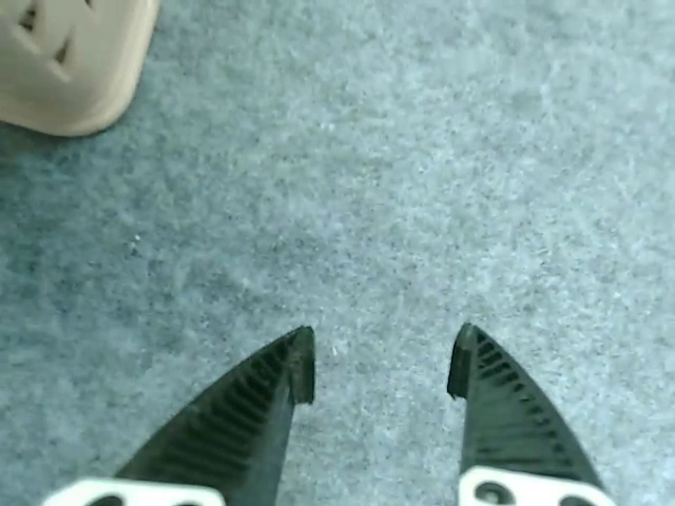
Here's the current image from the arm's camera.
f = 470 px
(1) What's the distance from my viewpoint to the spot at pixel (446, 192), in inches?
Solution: 6.3
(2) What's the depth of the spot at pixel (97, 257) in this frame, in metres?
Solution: 0.143
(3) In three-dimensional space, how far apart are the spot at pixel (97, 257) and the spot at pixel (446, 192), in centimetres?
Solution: 11.2
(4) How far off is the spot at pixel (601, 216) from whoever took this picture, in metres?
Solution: 0.167
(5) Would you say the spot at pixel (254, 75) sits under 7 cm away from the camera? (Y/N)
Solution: N
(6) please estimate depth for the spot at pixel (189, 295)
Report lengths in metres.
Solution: 0.147
